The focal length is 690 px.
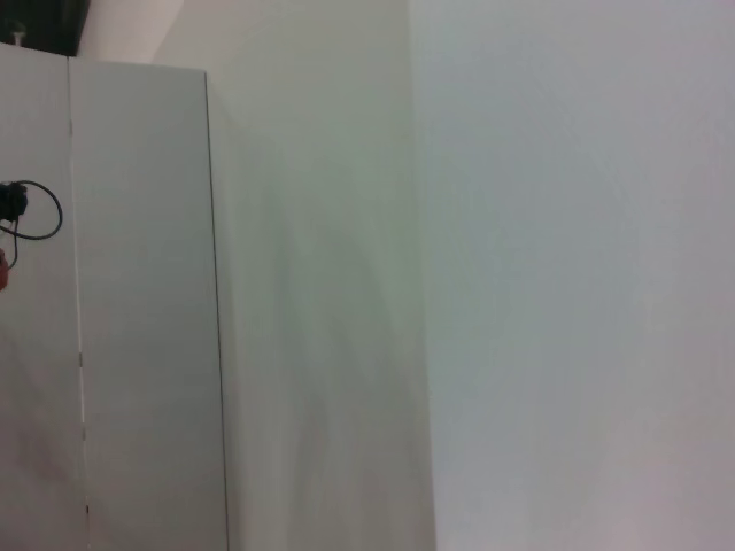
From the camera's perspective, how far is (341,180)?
43.82 inches

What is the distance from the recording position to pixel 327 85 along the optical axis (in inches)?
45.33

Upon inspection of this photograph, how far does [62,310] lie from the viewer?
1.767 meters

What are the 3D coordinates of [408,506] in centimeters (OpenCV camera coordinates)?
(4.5, 31.2, 95.1)

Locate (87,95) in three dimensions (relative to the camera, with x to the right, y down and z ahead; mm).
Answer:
(-776, -491, 1897)

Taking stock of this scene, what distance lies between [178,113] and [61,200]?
39.5 cm

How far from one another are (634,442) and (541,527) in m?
0.146

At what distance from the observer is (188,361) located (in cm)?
183.1

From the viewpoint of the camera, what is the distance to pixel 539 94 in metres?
0.601

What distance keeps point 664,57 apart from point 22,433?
5.545 ft

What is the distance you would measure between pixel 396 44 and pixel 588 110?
17.31 inches

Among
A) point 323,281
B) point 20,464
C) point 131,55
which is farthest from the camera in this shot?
point 131,55

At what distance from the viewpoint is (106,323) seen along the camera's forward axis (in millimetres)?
1791

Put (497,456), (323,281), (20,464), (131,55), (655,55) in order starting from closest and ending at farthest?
(655,55) < (497,456) < (323,281) < (20,464) < (131,55)

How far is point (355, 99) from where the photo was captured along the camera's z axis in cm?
105.4

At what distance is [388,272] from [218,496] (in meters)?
1.104

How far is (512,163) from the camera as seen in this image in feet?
2.091

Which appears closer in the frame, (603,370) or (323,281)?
(603,370)

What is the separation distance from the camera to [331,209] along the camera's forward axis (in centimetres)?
115.7

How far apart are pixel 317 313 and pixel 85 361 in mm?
840

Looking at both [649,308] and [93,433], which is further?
[93,433]

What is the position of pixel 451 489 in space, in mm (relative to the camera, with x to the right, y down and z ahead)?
(82, 226, 745)

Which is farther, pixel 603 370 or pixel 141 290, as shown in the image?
pixel 141 290
